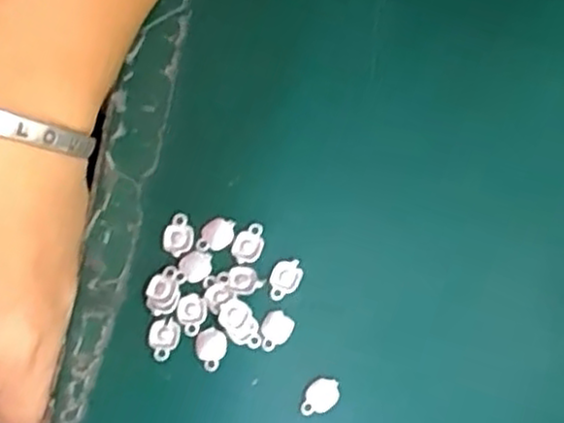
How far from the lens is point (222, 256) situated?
0.800ft

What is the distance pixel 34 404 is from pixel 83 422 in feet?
0.056

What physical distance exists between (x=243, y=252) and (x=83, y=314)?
0.186 ft

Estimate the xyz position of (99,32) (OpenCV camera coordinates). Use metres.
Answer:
(-0.058, -0.056, 0.226)

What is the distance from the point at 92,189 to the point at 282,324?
0.081 meters

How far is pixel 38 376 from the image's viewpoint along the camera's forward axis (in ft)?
0.751

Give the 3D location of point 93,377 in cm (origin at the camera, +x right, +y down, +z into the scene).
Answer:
(-6.2, 5.5, 23.7)

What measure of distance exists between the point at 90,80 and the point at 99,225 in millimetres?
50

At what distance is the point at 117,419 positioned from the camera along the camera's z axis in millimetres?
233

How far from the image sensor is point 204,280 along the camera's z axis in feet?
0.793

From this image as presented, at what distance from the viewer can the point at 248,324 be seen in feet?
0.778

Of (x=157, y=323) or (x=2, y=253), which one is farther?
(x=157, y=323)

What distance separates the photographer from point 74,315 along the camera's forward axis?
240 millimetres

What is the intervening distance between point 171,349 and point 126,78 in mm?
97

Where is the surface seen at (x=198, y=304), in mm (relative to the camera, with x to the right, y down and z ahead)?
(-28, 31, 240)

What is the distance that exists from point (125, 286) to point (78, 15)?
0.089 m

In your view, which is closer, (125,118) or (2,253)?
(2,253)

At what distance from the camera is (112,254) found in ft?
0.801

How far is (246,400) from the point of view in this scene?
0.237 m

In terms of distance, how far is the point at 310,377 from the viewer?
0.239 m
